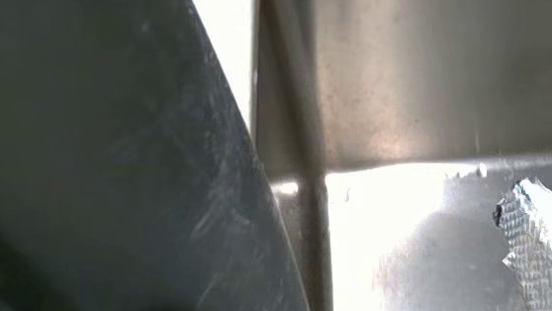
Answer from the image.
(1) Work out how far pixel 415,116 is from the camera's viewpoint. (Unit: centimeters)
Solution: 50 cm.
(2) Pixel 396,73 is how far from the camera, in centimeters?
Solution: 47 cm.
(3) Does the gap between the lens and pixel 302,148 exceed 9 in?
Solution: Yes.
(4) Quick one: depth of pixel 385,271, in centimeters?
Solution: 50 cm.
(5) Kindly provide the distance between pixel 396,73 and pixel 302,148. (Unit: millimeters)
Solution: 96 mm.
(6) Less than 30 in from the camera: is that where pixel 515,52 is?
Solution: Yes.
